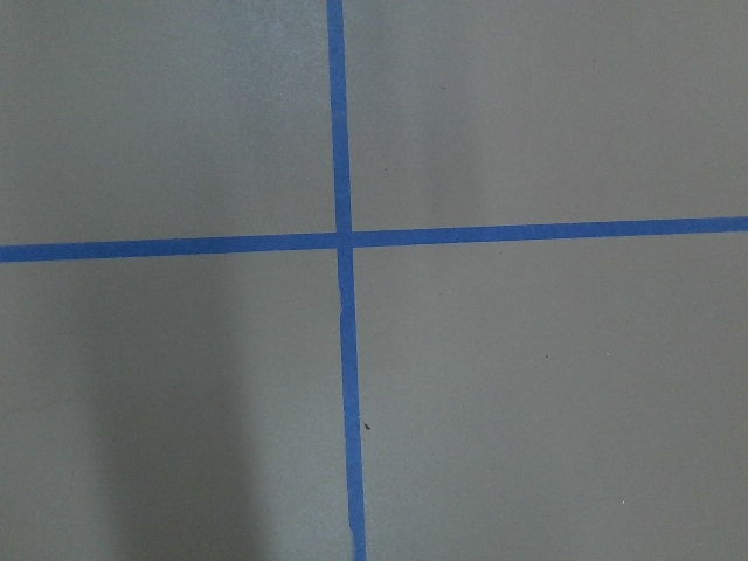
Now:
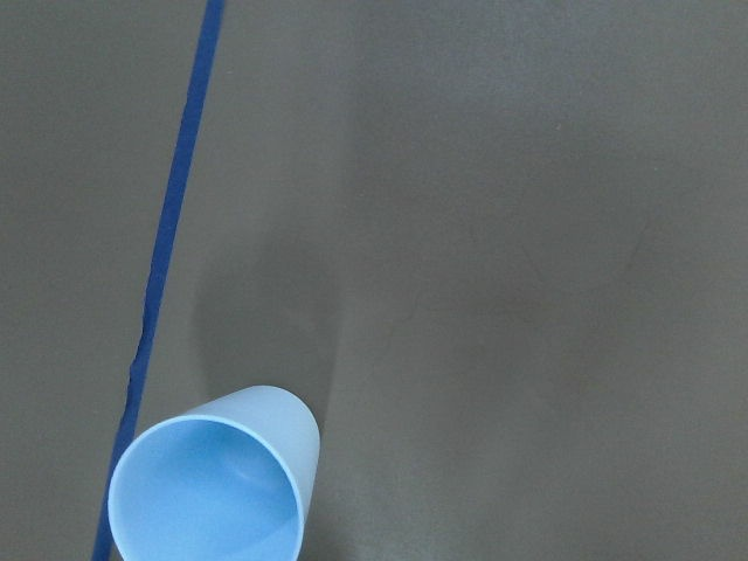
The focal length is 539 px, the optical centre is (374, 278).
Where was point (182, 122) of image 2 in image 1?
out of view
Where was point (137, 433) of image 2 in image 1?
out of view
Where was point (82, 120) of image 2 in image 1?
out of view
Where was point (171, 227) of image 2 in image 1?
out of view
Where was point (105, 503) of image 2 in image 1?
out of view
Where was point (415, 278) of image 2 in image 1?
out of view
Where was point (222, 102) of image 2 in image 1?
out of view
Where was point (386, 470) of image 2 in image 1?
out of view
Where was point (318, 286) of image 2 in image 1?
out of view
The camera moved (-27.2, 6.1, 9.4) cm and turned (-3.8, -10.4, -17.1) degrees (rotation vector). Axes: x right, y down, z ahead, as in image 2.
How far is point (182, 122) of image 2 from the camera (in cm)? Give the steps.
In image 1: out of view, so can't triangulate
Depth by eye ~ 28.1 cm
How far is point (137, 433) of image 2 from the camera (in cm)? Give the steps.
In image 1: out of view, so can't triangulate
Depth by eye ~ 29.6 cm
